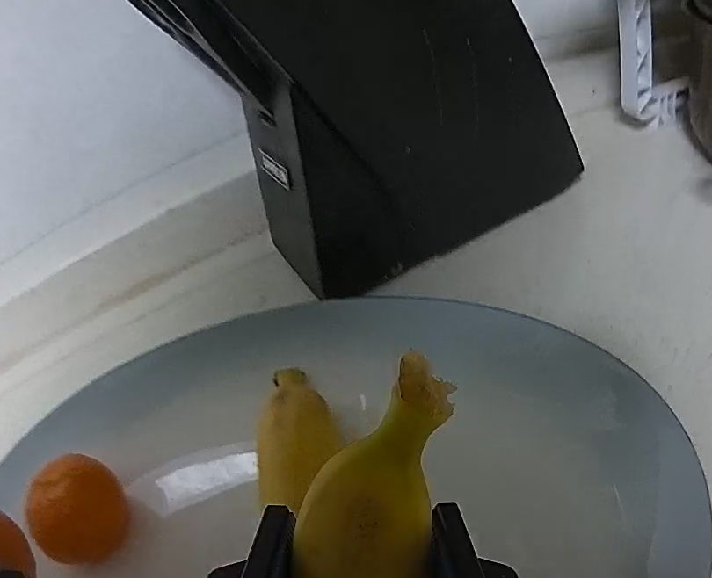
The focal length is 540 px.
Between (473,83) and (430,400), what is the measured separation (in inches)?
7.02

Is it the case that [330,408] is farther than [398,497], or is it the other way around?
[330,408]

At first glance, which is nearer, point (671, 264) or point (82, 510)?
point (82, 510)

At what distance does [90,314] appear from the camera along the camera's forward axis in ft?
1.091

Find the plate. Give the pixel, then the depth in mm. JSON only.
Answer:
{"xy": [616, 442], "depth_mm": 162}

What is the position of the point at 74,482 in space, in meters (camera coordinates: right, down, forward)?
(-0.110, 0.071, 0.180)

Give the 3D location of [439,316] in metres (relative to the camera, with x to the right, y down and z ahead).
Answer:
(0.034, 0.011, 0.218)

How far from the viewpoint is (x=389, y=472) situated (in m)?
0.099

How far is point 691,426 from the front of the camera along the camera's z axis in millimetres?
174

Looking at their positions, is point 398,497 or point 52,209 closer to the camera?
point 398,497

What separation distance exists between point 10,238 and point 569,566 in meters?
0.351

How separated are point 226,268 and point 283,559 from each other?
255 mm

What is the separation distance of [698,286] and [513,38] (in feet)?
0.477

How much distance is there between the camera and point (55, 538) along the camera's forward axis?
17.1 centimetres

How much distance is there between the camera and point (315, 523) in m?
0.097

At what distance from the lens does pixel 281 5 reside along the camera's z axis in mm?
180

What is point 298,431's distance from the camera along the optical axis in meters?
0.185

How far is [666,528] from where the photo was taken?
0.436ft

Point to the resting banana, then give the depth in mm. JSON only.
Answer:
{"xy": [291, 433], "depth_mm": 185}
